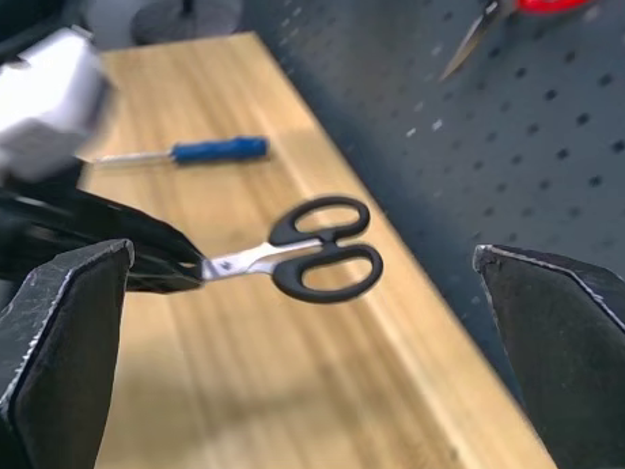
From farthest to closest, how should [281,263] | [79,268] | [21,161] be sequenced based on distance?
[281,263] > [21,161] > [79,268]

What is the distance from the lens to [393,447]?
331 millimetres

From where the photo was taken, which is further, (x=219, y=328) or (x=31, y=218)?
(x=219, y=328)

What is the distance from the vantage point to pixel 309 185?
0.478 metres

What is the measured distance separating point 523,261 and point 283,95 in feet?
1.656

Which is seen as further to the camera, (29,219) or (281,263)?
(281,263)

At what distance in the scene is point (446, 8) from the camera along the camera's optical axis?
1.208 feet

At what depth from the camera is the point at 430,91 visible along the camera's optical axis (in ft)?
1.331

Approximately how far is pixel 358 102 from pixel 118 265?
0.431 meters

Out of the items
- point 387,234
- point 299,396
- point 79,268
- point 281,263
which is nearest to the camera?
point 79,268

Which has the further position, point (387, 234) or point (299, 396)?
point (387, 234)

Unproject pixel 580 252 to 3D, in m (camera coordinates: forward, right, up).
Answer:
(0.324, 0.154, -0.010)

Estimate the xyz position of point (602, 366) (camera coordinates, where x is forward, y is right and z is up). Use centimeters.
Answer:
(7.6, 3.8, -1.7)

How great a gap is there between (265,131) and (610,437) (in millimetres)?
474

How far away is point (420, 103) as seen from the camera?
42.0cm

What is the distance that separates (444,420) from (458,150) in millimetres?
183

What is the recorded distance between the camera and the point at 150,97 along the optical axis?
0.535 m

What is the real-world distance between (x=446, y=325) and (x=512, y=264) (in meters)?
0.311

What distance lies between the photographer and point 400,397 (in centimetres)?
35.3

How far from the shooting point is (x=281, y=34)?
612 millimetres

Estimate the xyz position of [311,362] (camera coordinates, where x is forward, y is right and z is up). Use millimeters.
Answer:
(359, -1, -83)

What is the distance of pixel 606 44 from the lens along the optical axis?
276 millimetres

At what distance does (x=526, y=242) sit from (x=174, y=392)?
0.242 m
